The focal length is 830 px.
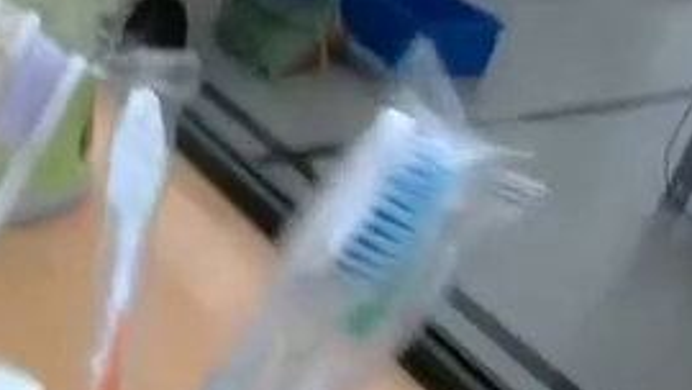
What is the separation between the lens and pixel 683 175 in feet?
8.73

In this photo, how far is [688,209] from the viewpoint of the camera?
2.69 m

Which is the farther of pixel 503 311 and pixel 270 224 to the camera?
pixel 503 311

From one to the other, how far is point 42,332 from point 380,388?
154mm

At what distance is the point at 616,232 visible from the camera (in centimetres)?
245.0

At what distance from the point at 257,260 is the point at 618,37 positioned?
3.99 metres

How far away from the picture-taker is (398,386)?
14.81 inches

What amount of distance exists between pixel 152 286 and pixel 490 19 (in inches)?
111.79

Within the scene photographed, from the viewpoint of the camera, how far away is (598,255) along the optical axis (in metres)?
2.32

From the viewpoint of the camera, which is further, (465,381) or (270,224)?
(270,224)

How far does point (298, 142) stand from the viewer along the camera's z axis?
95.16 inches

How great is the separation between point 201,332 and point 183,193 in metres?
0.12

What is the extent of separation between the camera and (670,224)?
257.3cm

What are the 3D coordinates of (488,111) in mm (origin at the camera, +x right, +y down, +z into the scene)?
(486, -281, 3005)

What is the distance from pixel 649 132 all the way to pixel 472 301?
152.2 centimetres

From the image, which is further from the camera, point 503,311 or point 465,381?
point 503,311

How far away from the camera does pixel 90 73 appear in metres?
0.22

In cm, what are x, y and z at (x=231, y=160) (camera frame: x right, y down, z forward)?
(-6.8, -1.9, 48.9)

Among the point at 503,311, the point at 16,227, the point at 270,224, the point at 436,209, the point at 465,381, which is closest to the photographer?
the point at 436,209

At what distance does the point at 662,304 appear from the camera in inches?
85.45

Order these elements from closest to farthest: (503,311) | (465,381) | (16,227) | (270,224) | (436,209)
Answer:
(436,209) → (465,381) → (16,227) → (270,224) → (503,311)

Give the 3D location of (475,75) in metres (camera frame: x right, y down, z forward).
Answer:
(0.469, -0.433, 3.215)

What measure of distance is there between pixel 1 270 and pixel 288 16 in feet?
8.44
